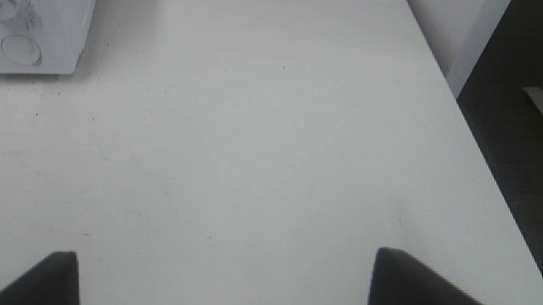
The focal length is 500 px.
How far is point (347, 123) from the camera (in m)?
0.495
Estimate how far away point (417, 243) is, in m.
0.403
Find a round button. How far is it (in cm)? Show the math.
Location: (20, 49)
Edges: (2, 50), (40, 50)
Size in pixels = 40 - 2 = 38 px
True size: about 3.6 cm
Distance from the camera = focal length * true size / size in pixels = 500 * 3.6 / 38 = 47.4 cm
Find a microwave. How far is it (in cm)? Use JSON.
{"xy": [9, 1], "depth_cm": 42.7}
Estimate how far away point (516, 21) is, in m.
1.832
